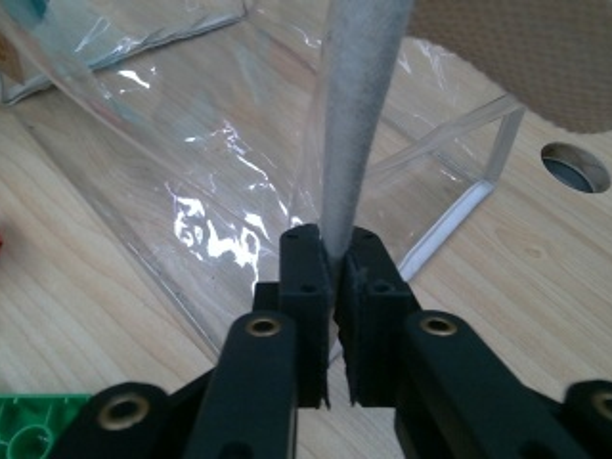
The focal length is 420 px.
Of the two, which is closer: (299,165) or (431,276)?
(431,276)

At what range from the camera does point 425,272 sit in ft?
0.734

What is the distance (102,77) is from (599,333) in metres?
0.333

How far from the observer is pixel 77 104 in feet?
0.837

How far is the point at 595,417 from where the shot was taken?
0.175 ft

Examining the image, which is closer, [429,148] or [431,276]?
[431,276]

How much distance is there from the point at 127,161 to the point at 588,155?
1.044ft

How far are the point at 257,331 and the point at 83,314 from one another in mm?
145

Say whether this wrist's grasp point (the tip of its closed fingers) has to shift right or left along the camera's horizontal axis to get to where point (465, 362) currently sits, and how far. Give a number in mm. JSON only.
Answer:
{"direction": "right", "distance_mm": 18}

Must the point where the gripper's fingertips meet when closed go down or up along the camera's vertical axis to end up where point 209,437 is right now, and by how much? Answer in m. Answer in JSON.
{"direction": "down", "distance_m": 0.017}

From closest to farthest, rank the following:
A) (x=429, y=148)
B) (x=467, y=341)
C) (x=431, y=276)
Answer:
(x=467, y=341) → (x=431, y=276) → (x=429, y=148)

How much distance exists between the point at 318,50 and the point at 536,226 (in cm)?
20.9

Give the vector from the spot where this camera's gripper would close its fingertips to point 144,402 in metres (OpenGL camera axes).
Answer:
(-0.027, -0.017, 0.057)

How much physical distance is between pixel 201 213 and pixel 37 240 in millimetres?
80

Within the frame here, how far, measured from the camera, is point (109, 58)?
28.6 centimetres

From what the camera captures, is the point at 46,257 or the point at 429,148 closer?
the point at 46,257

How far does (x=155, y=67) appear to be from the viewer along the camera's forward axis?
289 millimetres

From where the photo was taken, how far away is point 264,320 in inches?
2.75

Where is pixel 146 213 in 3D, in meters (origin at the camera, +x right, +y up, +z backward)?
(-0.084, 0.009, -0.216)

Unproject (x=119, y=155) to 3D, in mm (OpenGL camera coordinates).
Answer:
(-108, 42, -236)

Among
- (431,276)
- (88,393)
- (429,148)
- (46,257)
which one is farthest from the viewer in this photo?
(429,148)

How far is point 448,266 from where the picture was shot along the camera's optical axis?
0.228 m

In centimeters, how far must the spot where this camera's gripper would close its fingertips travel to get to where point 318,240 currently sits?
1.6

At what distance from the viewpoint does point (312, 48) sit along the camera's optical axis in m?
0.336

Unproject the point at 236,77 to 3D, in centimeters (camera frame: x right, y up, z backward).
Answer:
(-5.0, 10.9, -29.7)

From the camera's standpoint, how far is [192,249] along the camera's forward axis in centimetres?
20.8

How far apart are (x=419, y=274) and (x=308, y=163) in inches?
3.60
